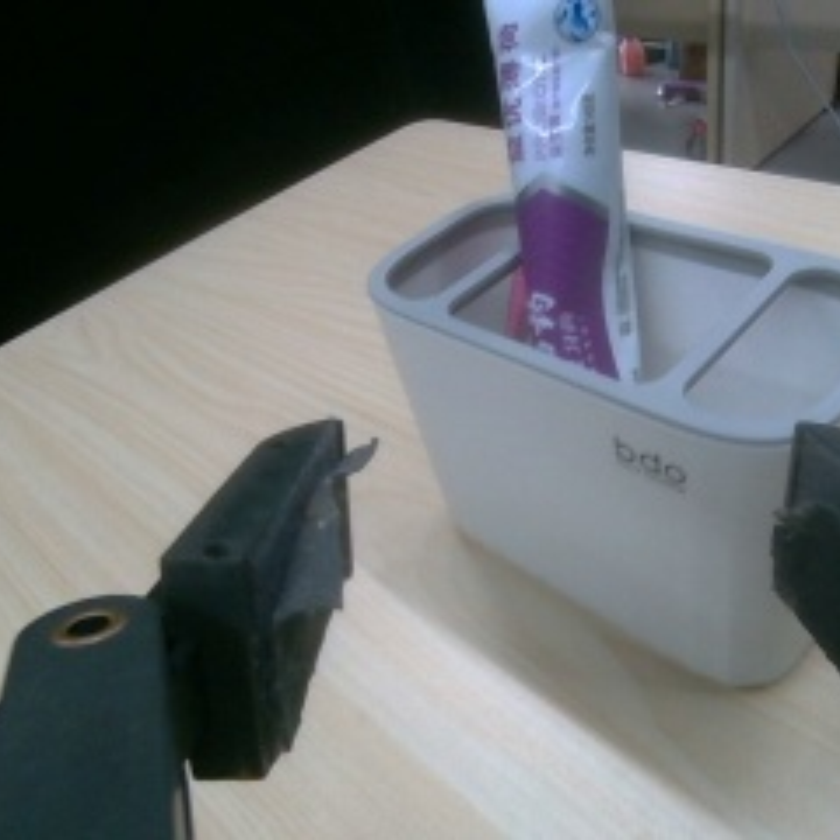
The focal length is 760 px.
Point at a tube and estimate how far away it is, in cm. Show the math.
Position in the image: (561, 194)
Edge pixels: (516, 193), (621, 185)
Span in the image = √((621 - 516)² + (193 - 185)²) = 105 px
Real span ≈ 3.1 cm
Depth = focal length · real span / span in the image = 760 · 3.1 / 105 = 22.4 cm
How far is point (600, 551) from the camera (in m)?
0.233
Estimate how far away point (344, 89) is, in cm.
88.3
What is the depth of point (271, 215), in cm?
56.3
